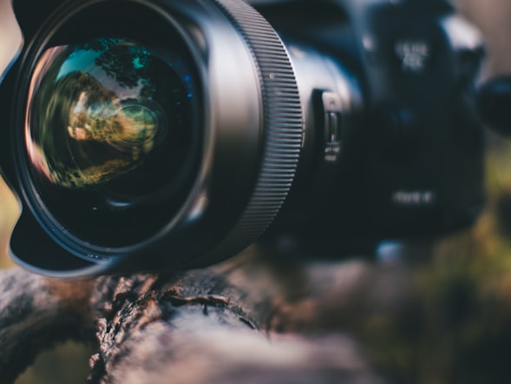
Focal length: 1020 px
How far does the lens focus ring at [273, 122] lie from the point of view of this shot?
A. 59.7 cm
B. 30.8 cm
B. 30.8 cm
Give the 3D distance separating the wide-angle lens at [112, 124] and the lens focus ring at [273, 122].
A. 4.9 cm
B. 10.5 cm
A. 4.9 cm
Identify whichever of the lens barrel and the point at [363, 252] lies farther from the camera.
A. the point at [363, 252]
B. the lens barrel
A. the point at [363, 252]
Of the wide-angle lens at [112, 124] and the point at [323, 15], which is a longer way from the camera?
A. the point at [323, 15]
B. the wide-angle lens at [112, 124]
A. the point at [323, 15]
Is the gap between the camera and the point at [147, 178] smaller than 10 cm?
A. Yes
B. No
B. No
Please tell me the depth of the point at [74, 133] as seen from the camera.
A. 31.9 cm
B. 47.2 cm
A. 31.9 cm
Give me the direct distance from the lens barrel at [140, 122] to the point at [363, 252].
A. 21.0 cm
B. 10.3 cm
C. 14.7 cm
C. 14.7 cm
